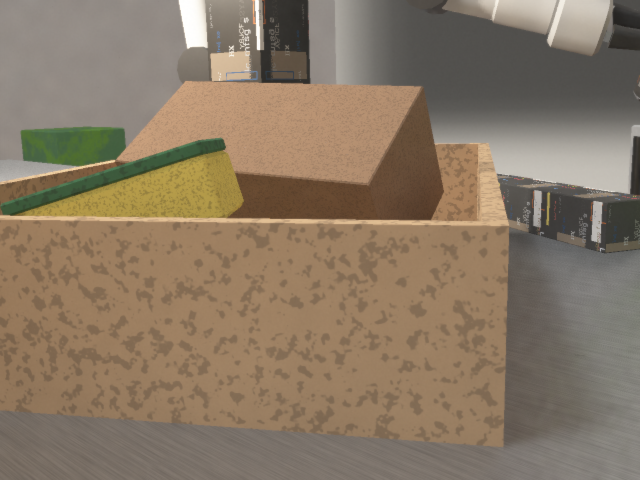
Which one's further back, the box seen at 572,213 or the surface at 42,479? The box seen at 572,213
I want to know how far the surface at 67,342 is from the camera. Approximately 27.0 cm
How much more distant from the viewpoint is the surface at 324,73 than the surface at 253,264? Approximately 543.6 cm
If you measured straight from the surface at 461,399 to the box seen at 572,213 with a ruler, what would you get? Approximately 34.8 cm
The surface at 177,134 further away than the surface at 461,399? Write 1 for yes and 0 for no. 1
